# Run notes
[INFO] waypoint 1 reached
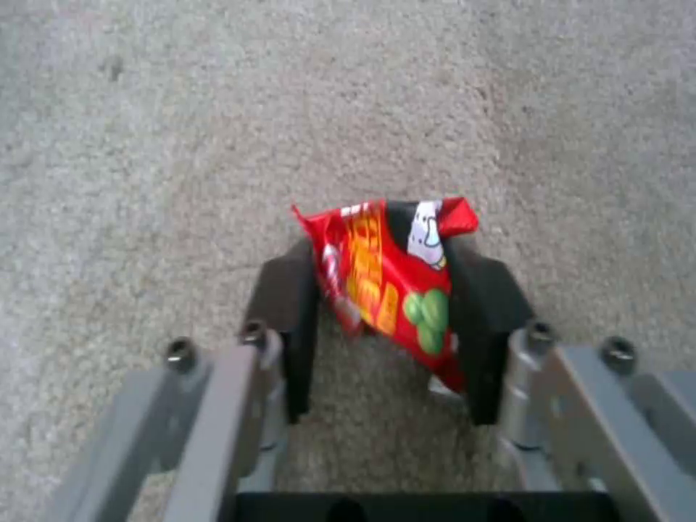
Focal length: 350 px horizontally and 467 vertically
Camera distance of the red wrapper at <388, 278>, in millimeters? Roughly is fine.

109 mm.

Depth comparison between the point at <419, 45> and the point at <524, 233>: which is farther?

The point at <419, 45>.

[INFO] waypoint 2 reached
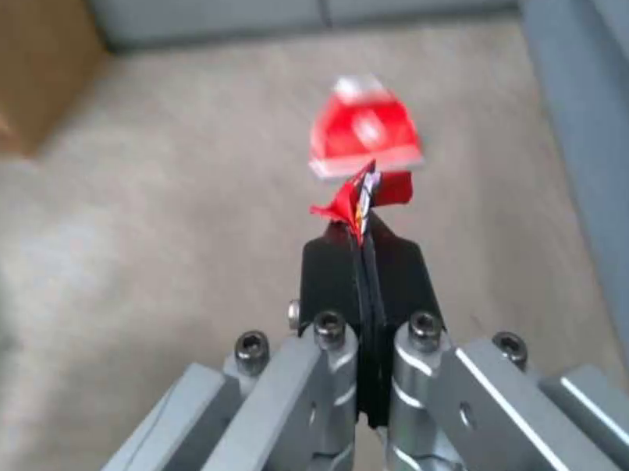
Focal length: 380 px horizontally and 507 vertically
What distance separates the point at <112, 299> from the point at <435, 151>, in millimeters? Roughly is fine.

526 mm.

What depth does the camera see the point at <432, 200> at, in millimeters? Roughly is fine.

562 mm.

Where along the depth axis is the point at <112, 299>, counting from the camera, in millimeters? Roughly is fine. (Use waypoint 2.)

556 mm.

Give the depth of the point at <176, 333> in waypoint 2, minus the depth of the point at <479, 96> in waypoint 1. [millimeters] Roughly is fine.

358 mm.

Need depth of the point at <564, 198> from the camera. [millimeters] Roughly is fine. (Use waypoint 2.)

520 mm.

